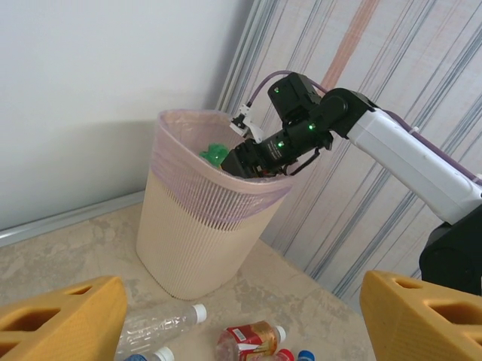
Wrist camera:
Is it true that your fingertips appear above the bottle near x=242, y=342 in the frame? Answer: Yes
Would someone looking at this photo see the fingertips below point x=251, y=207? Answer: Yes
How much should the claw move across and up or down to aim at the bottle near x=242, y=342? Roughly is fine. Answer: Right by 4 mm, then down by 370 mm
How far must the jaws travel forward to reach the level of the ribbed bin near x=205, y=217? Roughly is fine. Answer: About 321 mm
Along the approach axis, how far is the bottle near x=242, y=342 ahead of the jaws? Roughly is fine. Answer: About 236 mm
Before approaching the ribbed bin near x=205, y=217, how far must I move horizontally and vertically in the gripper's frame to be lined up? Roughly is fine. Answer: Left by 55 mm, then down by 188 mm
